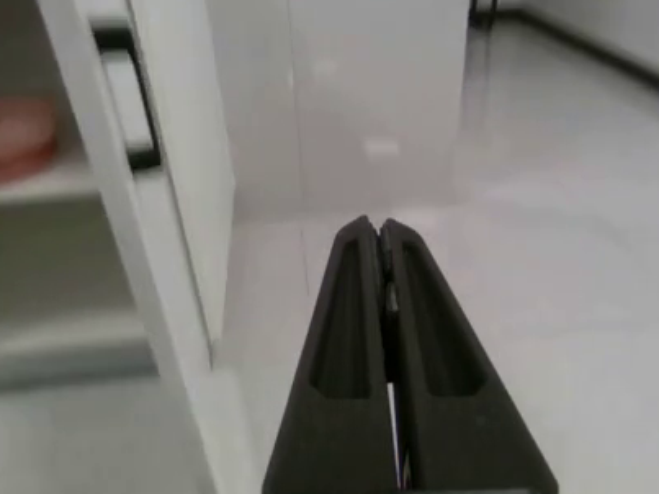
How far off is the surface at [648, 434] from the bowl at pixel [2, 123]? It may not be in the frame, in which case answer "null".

Roughly 4ft in a straight line.

